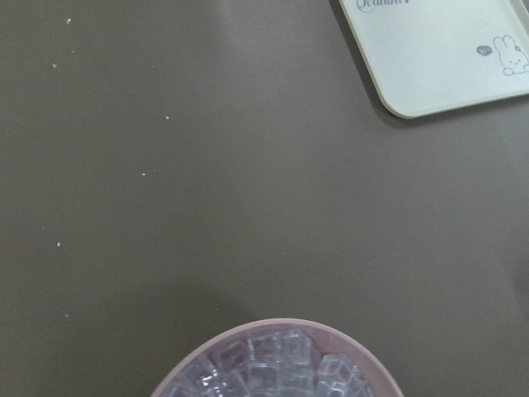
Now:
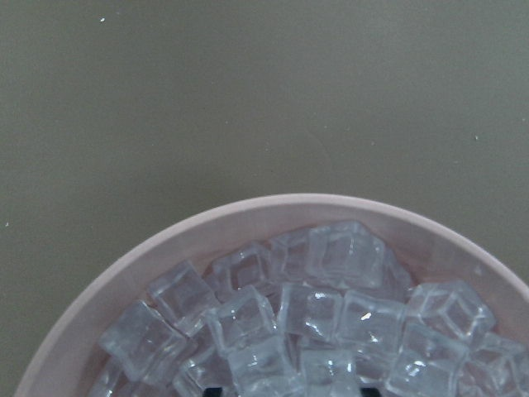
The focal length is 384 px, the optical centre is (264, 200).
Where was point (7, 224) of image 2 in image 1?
[62, 319]
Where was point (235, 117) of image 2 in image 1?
[226, 247]
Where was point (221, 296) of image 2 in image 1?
[232, 370]
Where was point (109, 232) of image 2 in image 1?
[138, 325]
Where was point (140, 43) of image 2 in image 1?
[165, 194]
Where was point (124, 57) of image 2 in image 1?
[153, 203]
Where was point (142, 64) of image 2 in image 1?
[166, 209]
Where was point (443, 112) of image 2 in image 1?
[349, 249]
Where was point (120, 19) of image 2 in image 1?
[152, 177]
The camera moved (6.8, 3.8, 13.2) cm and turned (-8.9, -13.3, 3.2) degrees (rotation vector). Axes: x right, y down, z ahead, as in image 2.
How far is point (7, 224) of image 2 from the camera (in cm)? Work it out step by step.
Match in image 1: (62, 319)
Lens distortion: small
With the camera's turn undone = (62, 319) rotated by (8.9, 13.3, -3.2) degrees = (174, 256)
Shift in x = 174 - 7 = 167 px
Pixels from centre = 174 - 264 = -90 px
Depth = (focal length * move right - pixels from centre * move ahead) / shift = (384 * 6.8 - (-90) * 13.2) / 167 = (2611.2 - (-1188)) / 167 = 3799.2 / 167 = 22.7 cm
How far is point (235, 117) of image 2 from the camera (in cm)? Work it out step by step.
Match in image 1: (226, 247)
Lens distortion: small
With the camera's turn undone = (226, 247) rotated by (8.9, 13.3, -3.2) degrees = (317, 186)
Shift in x = 317 - 235 = 82 px
Pixels from centre = 317 - 264 = 53 px
Depth = (focal length * move right - pixels from centre * move ahead) / shift = (384 * 6.8 - 53 * 13.2) / 82 = (2611.2 - 699.6) / 82 = 1911.6 / 82 = 23.3 cm
